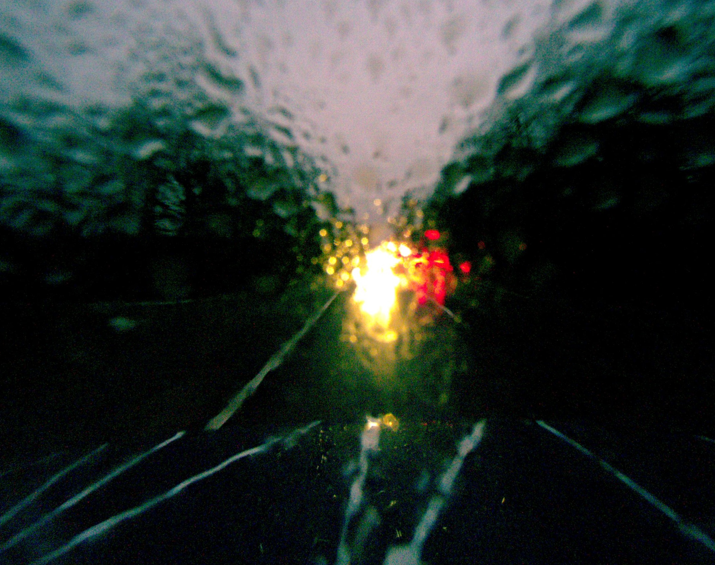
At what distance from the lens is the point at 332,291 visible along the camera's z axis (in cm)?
1474

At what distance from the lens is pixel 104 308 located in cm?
1695

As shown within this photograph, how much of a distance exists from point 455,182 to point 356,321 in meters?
45.0

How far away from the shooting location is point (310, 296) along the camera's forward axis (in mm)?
13800

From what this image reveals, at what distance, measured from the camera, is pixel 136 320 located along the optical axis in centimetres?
1154

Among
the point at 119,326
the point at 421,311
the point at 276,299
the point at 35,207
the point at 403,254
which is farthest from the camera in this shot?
the point at 403,254

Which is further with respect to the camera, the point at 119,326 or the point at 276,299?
the point at 276,299

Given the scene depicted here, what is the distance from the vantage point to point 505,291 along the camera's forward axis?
43.4 feet

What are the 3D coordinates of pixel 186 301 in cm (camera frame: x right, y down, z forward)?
(-844, 93, 1673)

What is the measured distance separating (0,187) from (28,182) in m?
11.3

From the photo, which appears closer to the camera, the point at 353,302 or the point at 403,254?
the point at 353,302

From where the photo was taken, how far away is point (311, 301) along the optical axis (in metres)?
12.6

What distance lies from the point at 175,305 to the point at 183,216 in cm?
867

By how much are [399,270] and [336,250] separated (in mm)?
30114

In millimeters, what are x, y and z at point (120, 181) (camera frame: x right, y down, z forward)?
(-12549, -5399, 17587)

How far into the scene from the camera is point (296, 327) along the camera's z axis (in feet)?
26.0

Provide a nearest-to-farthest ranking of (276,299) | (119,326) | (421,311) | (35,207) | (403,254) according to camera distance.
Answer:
1. (421,311)
2. (119,326)
3. (276,299)
4. (35,207)
5. (403,254)

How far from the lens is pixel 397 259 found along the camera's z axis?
160ft

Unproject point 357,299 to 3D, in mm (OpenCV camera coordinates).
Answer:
(36, 627, 11986)

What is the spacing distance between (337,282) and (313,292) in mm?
4167

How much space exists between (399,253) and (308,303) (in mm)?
38621

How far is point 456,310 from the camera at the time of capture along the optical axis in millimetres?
9069

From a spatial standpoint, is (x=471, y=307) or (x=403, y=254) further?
(x=403, y=254)
